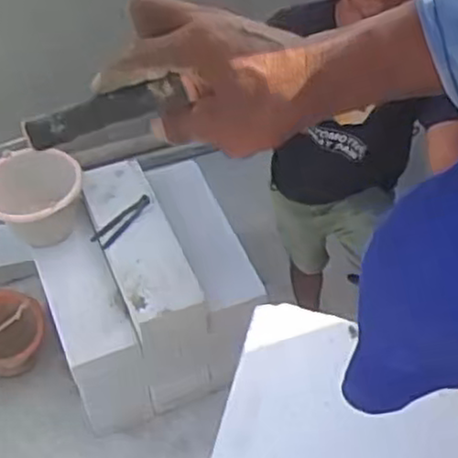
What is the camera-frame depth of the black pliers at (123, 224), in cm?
185.8
